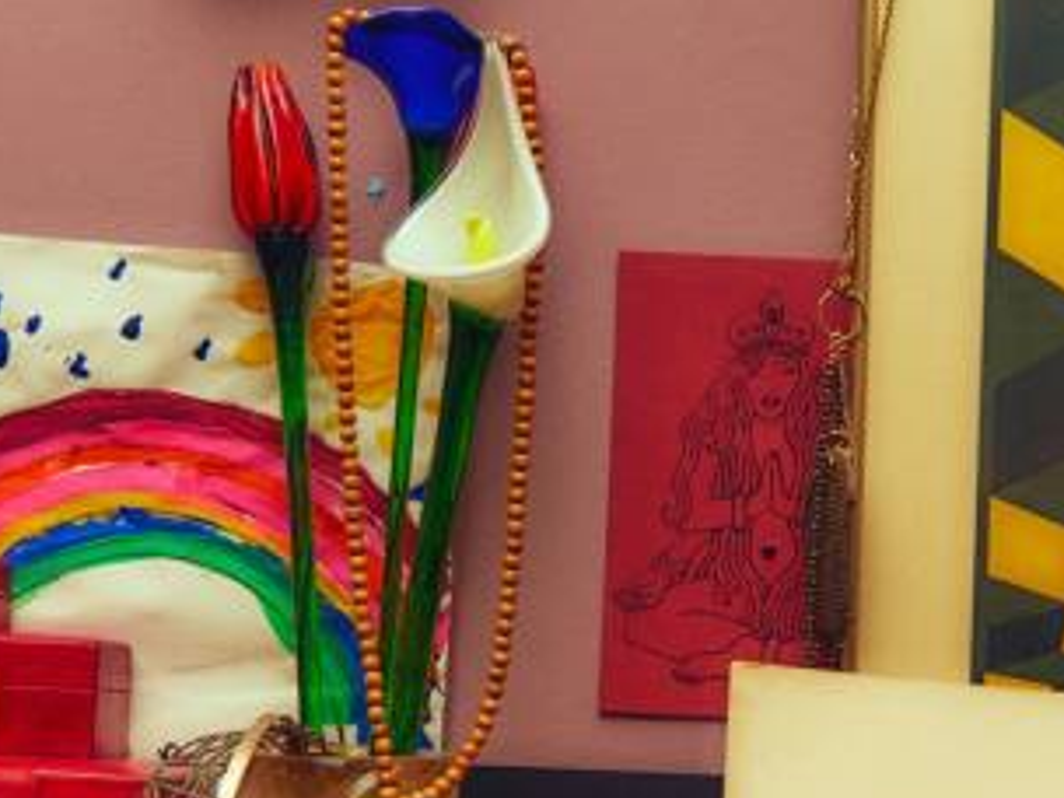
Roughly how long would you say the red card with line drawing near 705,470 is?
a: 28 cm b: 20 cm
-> b
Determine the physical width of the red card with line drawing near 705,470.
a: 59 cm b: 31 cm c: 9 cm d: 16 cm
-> c
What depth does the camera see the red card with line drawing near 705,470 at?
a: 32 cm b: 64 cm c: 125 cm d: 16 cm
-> c
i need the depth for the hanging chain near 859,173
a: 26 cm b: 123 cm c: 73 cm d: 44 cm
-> b
